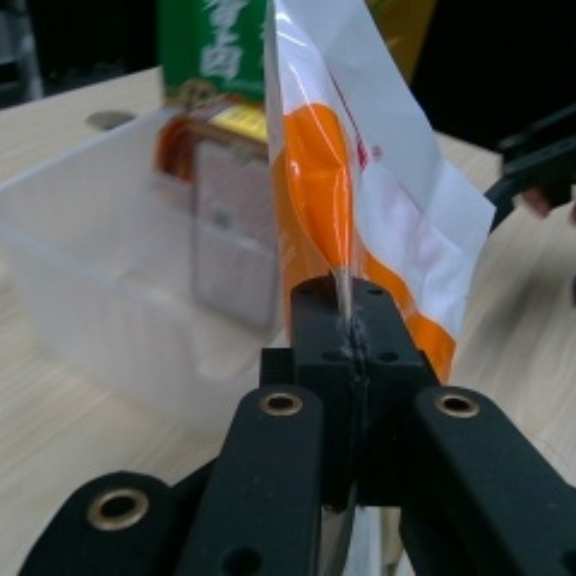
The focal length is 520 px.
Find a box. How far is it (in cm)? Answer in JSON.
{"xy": [94, 234], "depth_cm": 32.0}
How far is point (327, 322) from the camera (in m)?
0.09
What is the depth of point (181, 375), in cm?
21.7
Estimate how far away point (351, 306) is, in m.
0.10
